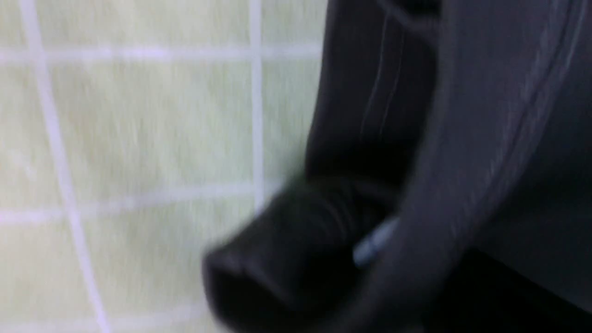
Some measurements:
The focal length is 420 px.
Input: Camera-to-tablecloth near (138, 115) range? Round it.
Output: The tablecloth near (138, 115) sits about 10 cm away.
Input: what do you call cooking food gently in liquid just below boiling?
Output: simmering
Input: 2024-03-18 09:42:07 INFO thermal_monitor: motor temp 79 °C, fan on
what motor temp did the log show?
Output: the log showed a motor temp of 79 °C.
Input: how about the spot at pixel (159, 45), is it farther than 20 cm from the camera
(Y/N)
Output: N
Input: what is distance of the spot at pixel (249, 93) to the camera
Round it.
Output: I'd estimate 10 cm.
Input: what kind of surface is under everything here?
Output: it's a pale green surface with a grid of white lines.
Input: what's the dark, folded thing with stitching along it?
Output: it looks like a piece of dark fabric, probably some clothing.
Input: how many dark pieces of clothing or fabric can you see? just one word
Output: one
